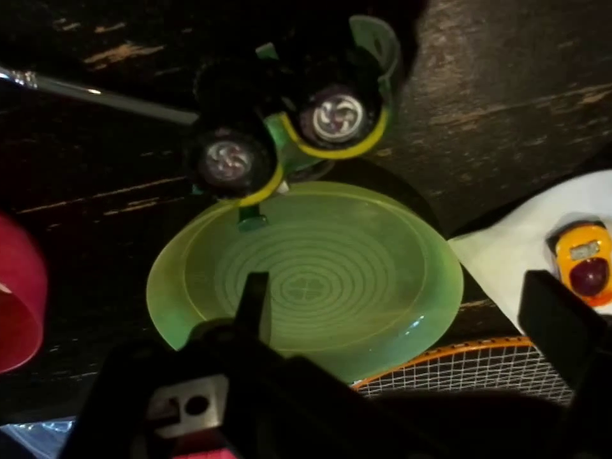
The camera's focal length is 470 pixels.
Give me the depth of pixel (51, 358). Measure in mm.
Roughly 337 mm.

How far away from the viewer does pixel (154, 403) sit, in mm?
Close to 93 mm.

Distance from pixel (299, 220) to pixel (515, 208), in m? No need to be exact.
About 0.12 m apart.

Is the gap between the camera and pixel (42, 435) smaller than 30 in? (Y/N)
Y

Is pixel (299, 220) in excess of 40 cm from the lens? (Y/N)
N

